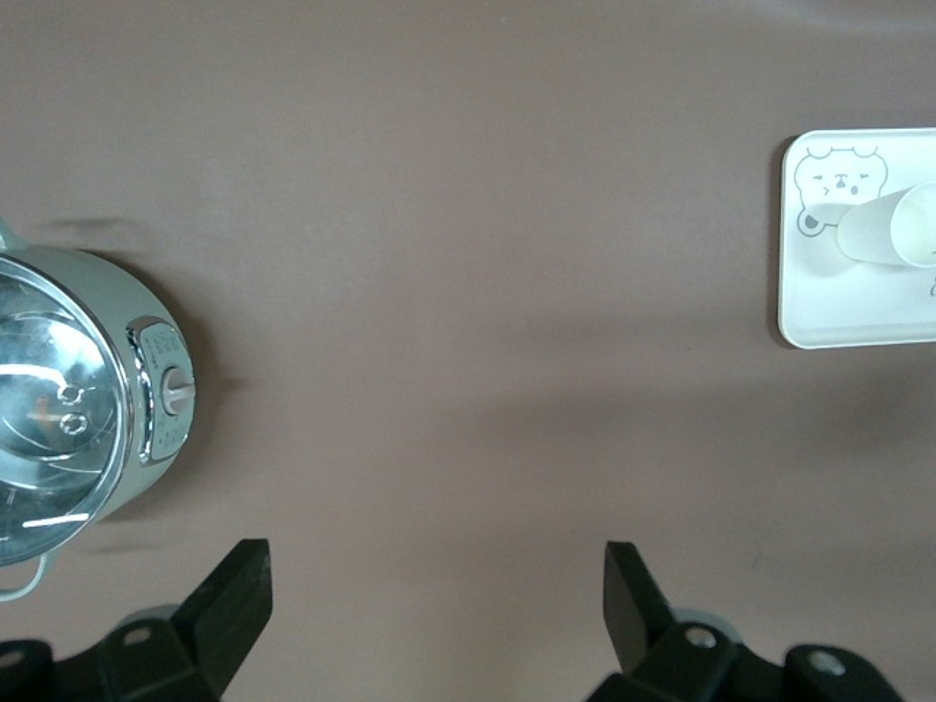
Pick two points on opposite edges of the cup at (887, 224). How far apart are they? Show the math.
Actual size: about 6.5 cm
Opposite edges: (887, 195), (887, 263)
Apparent size = 263 - 195 = 68 px
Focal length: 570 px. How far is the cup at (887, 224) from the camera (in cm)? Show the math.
Distance = focal length * actual size / apparent size = 570 * 6.5 / 68 = 54.5 cm
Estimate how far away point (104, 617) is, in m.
0.57
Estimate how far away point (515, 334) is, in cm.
57.5
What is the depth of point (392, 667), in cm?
60.8
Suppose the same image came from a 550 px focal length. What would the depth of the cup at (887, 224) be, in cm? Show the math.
Distance = focal length * actual size / apparent size = 550 * 6.5 / 68 = 52.6 cm
